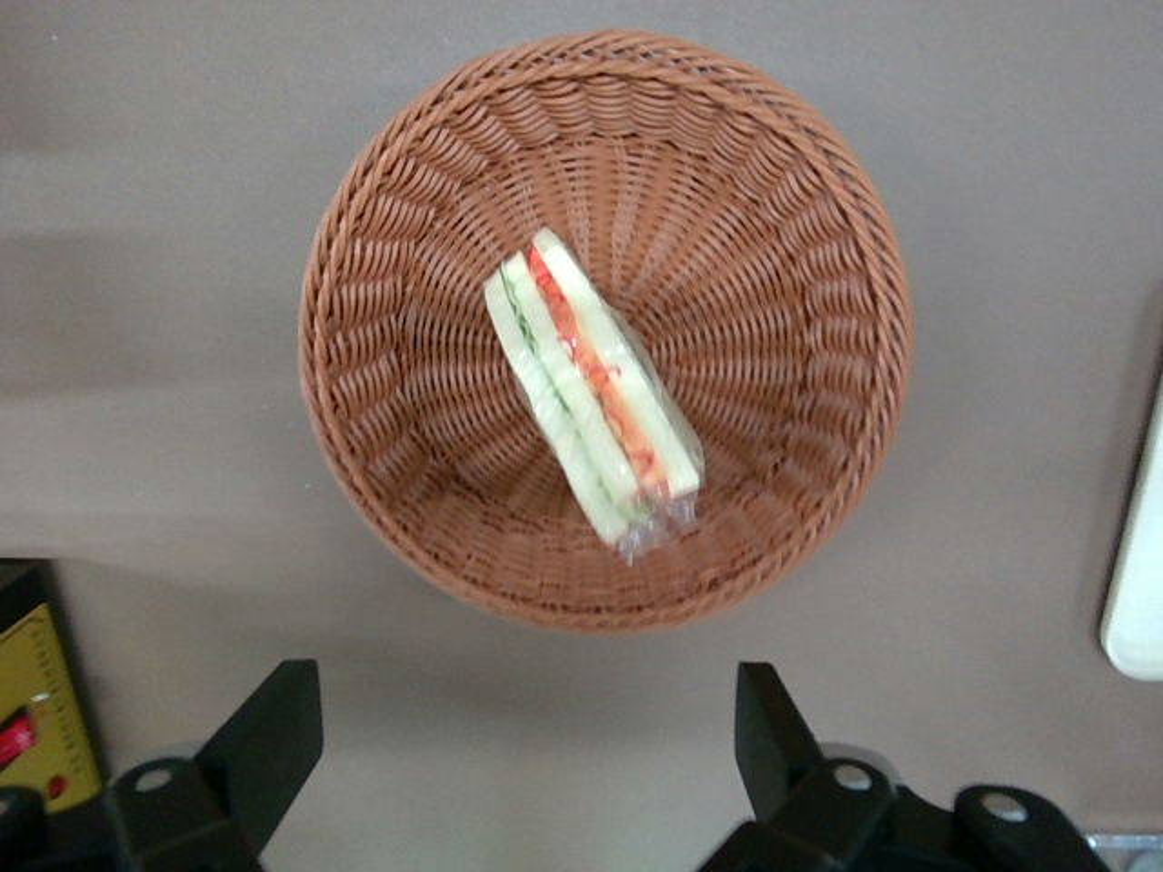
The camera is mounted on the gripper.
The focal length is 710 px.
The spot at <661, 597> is 0.046 meters above the work surface.
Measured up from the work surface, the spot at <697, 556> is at 0.033 meters.
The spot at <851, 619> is 0.000 meters above the work surface.
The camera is 0.385 meters above the work surface.
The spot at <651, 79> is 0.052 meters above the work surface.
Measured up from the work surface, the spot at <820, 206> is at 0.046 meters.
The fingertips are 0.249 meters off the work surface.
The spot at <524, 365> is 0.069 meters above the work surface.
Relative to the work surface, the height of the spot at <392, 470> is 0.035 meters.
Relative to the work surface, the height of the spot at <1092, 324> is 0.000 meters.
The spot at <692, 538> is 0.023 meters above the work surface.
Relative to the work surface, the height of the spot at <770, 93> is 0.058 meters.
